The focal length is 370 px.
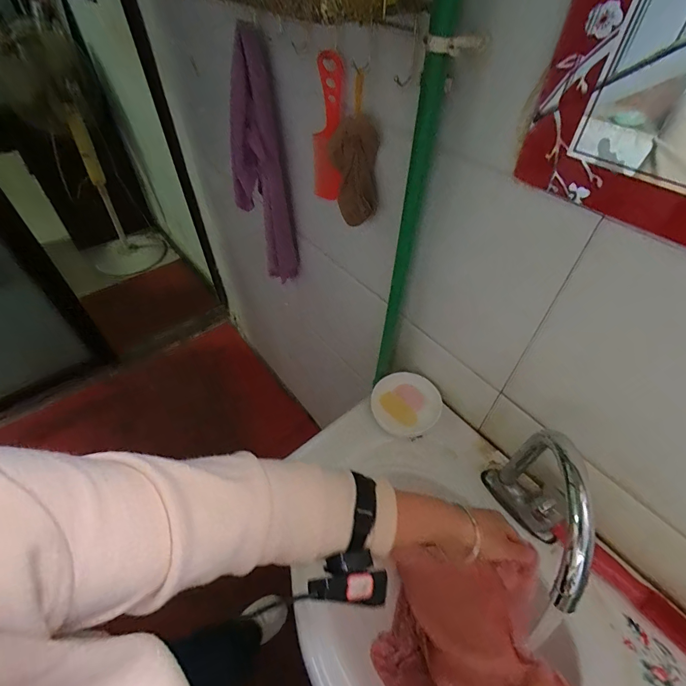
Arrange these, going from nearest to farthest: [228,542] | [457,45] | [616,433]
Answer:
[228,542]
[457,45]
[616,433]

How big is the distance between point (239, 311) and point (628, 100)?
1718mm

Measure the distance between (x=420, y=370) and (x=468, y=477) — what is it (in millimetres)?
209

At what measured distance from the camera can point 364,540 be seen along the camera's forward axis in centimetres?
35.3

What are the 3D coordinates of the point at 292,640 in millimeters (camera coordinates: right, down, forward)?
(-150, 882, 1102)

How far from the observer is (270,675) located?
1.055 m

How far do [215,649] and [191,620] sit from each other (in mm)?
251

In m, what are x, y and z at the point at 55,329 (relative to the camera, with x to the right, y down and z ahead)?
(-1.271, -0.059, 1.637)

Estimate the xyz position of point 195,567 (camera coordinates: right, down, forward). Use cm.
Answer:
(-10.0, 15.2, 25.2)

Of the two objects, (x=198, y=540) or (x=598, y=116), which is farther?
(x=598, y=116)

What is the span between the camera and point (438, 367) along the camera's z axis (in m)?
0.698

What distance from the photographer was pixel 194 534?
0.246m

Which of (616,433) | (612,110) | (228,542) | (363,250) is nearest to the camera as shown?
(228,542)

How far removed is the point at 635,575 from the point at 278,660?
1018 millimetres

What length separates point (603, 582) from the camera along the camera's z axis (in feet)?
1.702

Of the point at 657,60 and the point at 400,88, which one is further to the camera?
the point at 657,60

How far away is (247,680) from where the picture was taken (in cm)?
104.2

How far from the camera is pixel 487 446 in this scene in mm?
654

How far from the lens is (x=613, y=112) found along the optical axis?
48.81 inches

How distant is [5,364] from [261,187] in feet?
5.274

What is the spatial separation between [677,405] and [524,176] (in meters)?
0.374

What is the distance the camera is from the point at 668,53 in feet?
3.621

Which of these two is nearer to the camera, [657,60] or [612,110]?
[657,60]
